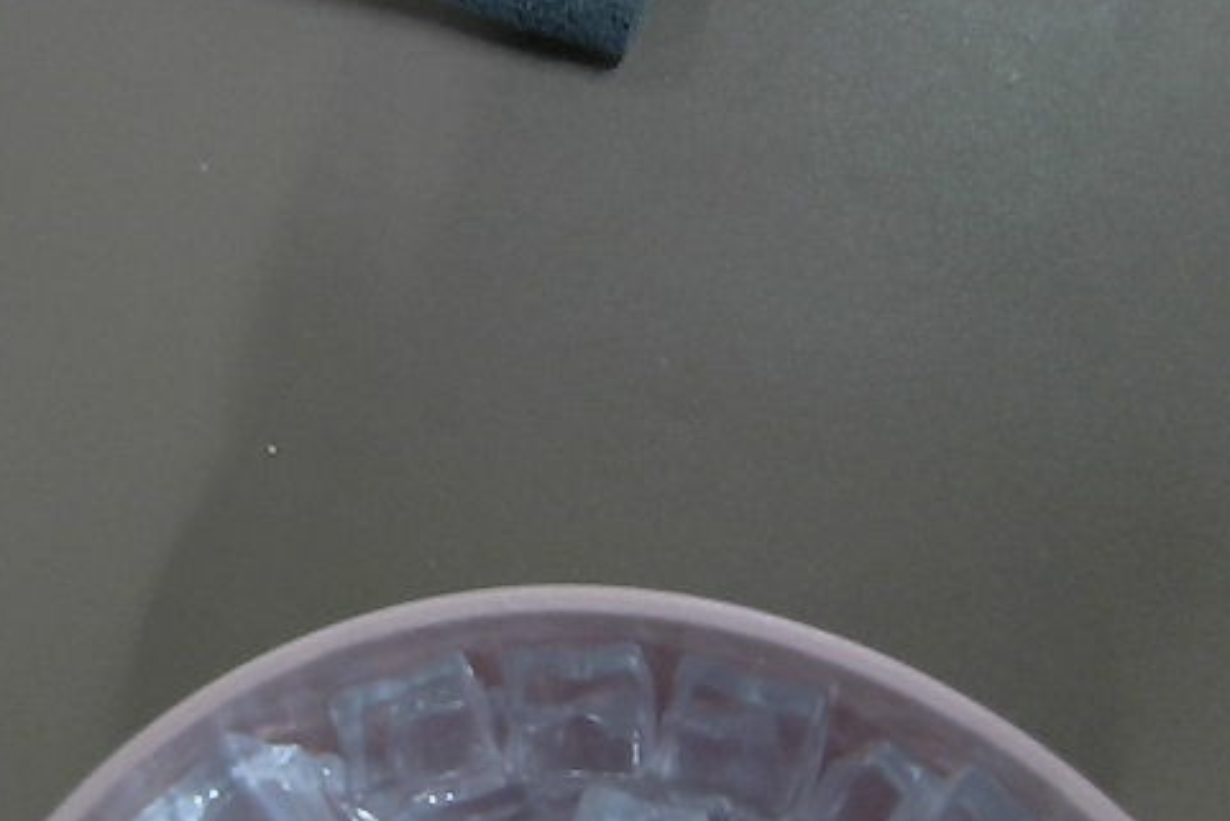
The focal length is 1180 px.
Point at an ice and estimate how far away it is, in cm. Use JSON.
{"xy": [576, 702], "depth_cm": 20.4}
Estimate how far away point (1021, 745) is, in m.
0.237
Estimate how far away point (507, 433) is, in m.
0.264
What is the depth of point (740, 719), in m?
0.200
